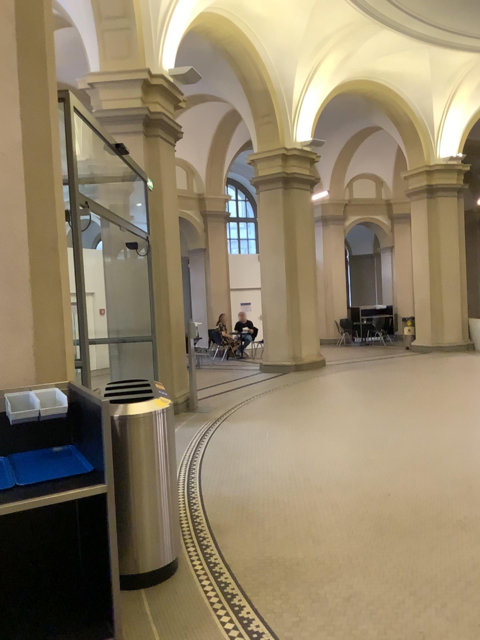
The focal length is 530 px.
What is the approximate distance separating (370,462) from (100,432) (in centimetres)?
320

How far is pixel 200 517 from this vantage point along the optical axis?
3.77 metres

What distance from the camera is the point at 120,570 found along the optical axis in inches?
115

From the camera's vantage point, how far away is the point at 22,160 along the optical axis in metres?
2.83

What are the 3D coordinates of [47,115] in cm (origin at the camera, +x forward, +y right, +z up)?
(305, -112, 117)

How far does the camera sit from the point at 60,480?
2.17 metres

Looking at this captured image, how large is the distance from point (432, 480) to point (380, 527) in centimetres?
102

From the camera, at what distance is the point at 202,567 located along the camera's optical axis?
3.10 metres

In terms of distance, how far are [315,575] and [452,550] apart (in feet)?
2.88

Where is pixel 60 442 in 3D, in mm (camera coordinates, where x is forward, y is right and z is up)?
(2754, -943, -648)

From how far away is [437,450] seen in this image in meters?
4.98

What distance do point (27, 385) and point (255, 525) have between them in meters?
1.82

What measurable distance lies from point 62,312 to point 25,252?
0.45 m

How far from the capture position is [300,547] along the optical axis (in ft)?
10.8

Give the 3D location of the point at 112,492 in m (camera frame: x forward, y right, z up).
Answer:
(2.23, -0.54, -0.73)

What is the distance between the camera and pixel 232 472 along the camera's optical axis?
4695 millimetres

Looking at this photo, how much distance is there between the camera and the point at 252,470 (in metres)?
4.74

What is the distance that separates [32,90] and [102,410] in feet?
6.26
